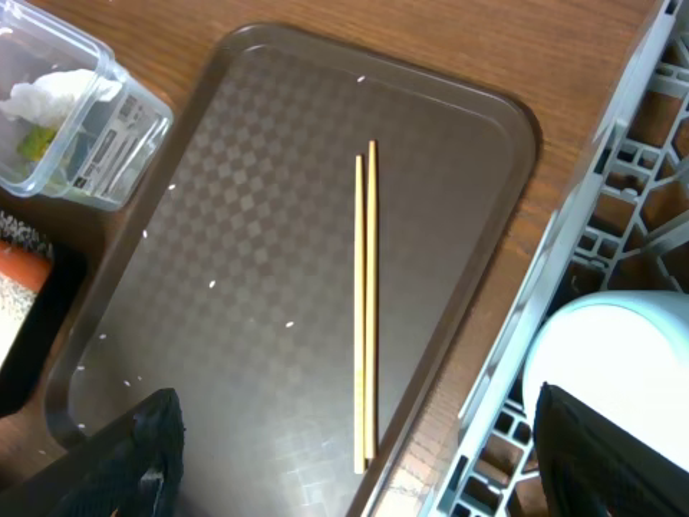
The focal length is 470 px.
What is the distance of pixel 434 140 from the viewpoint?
0.364 metres

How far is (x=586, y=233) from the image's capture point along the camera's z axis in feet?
1.013

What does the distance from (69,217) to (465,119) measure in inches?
15.00

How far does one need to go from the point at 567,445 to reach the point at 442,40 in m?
0.375

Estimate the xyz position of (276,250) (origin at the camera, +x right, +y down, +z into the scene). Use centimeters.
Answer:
(-5.6, -0.7, 38.8)

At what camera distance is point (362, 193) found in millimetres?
373

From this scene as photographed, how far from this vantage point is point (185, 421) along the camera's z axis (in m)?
0.084

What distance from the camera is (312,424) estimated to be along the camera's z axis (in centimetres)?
35.4

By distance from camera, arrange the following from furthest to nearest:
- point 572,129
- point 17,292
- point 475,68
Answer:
1. point 17,292
2. point 475,68
3. point 572,129

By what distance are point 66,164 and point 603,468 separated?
0.405 meters

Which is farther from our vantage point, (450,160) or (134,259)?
(134,259)

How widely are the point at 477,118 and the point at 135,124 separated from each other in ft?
0.931

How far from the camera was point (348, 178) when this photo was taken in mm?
380

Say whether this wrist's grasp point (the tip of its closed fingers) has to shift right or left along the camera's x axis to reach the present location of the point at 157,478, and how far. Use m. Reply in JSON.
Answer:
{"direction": "left", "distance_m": 0.033}

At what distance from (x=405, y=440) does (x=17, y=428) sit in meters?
0.357

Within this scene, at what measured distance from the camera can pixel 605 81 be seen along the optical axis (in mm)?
336

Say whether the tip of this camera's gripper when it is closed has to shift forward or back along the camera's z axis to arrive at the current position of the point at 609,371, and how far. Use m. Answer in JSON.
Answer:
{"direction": "forward", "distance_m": 0.127}

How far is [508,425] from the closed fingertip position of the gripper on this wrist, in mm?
247

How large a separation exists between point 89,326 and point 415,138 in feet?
1.091

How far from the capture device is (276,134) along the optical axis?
40.6 cm

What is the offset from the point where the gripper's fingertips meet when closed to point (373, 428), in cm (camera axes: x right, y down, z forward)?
(1.8, 8.9, 24.3)

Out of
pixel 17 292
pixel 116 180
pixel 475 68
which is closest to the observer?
pixel 475 68

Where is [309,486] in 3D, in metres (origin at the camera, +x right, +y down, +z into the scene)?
(-0.026, 0.169, 0.347)

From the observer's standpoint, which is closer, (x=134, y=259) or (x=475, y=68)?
(x=475, y=68)

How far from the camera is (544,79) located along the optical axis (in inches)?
13.75

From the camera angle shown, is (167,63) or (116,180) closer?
(116,180)

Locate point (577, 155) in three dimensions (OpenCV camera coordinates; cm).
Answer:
(17.1, -7.5, 33.2)
